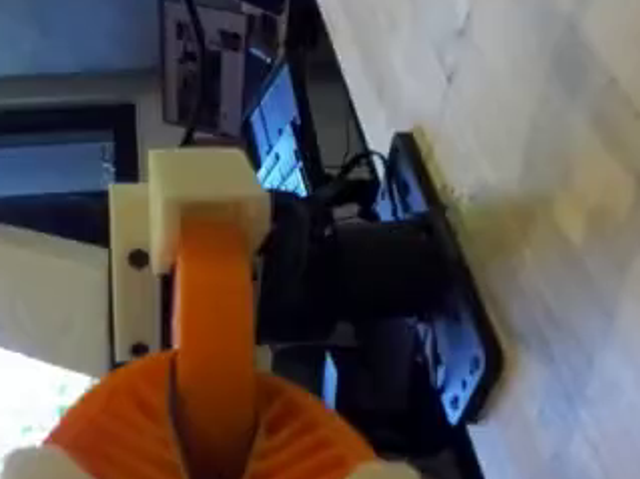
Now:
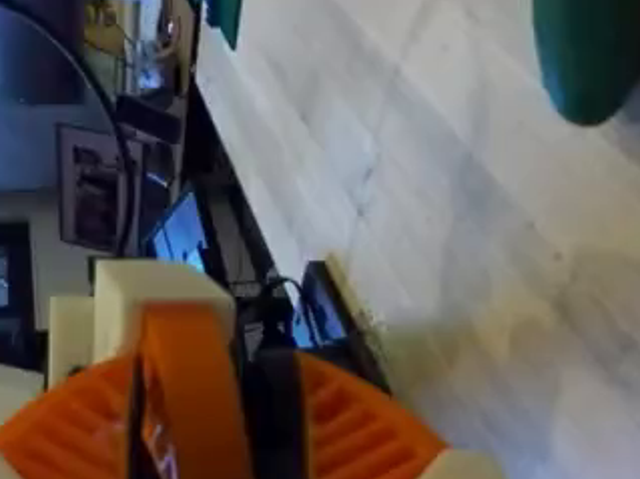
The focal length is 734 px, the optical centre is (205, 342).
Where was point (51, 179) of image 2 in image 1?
[154, 57]
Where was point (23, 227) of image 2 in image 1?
[128, 109]
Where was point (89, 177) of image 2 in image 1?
[191, 54]
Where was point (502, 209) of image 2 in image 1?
[587, 66]
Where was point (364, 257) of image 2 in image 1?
[450, 127]
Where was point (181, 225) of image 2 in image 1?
[276, 101]
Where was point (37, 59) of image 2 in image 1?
out of view
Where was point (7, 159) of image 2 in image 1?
[111, 38]
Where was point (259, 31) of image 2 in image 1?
out of view
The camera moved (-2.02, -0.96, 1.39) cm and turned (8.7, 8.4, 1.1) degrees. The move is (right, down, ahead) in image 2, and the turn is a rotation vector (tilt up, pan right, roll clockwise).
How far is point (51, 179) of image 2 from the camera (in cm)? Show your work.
Same point in image 1: (154, 57)
Lens distortion: small
Without the rotation = (154, 57) rotated by (-8.7, -8.4, -1.1) degrees = (44, 177)
Disparity in x = 44 - 51 = -7 px, too small to triangulate
Estimated depth ≈ 264.4 cm
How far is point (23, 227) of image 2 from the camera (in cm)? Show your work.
Same point in image 1: (128, 109)
Lens distortion: small
Without the rotation = (128, 109) rotated by (-8.7, -8.4, -1.1) degrees = (18, 225)
Disparity in x = 18 - 23 = -5 px, too small to triangulate
Estimated depth ≈ 261.7 cm
